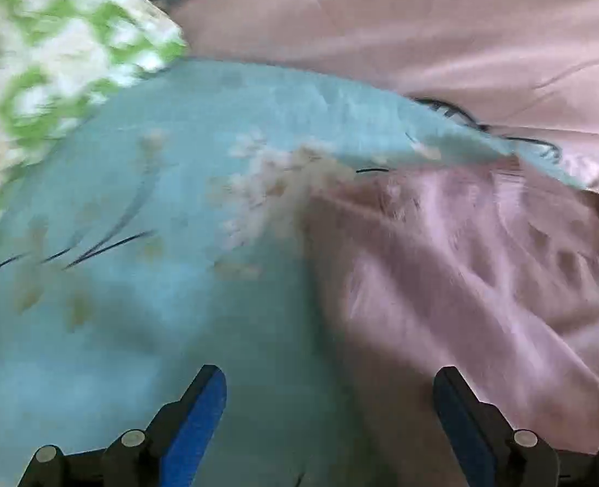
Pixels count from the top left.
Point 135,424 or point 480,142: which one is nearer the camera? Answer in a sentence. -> Point 135,424 is closer to the camera.
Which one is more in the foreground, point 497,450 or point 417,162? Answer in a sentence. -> Point 497,450 is closest.
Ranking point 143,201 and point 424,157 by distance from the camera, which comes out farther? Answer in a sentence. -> I think point 424,157.
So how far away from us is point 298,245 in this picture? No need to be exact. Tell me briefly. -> About 6 inches.
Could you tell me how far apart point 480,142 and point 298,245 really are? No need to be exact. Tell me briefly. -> Around 7 inches, point to point.
